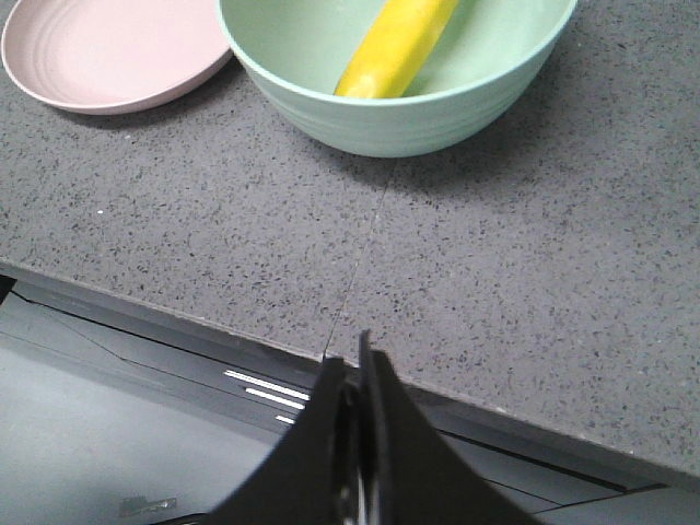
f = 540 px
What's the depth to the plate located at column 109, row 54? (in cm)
42.5 centimeters
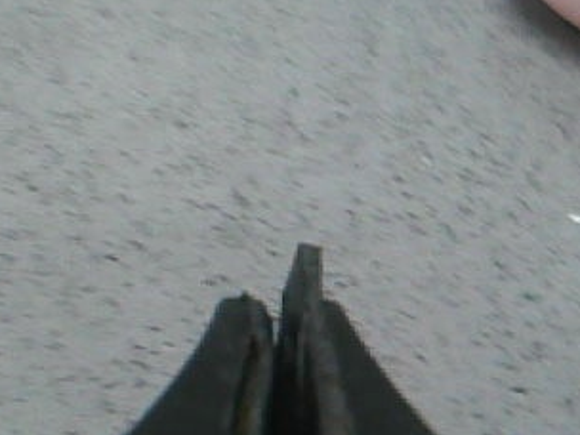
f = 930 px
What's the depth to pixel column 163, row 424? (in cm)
8.7 centimeters
